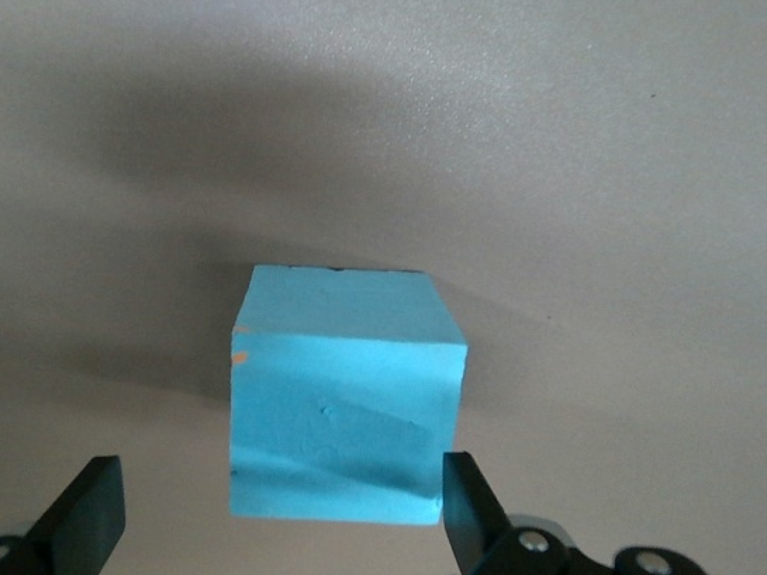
Q1. Tell me the width of the blue block in the real world.
A1. Approx. 2.4 inches.

Q2. Looking at this photo, what's the depth of the blue block?
A2. Approx. 5.8 inches.

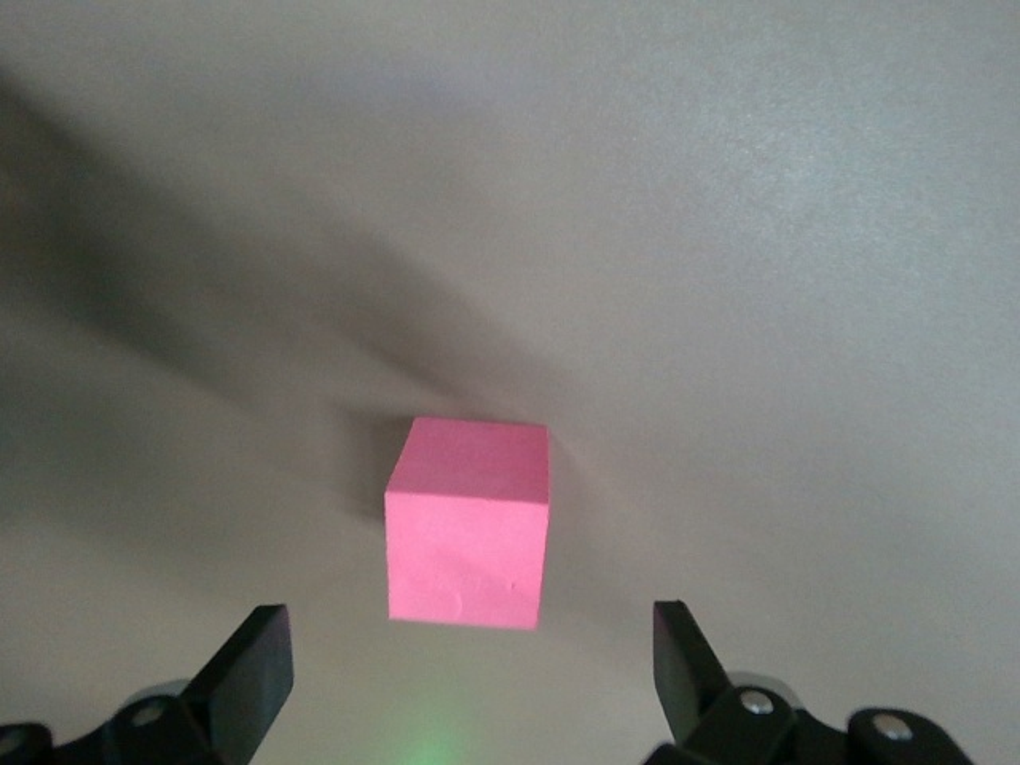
Q3. Tell me the width of the red block in the real world.
A3. Approx. 2.3 inches.

Q4. Looking at this photo, what's the depth of the red block?
A4. Approx. 8.8 inches.

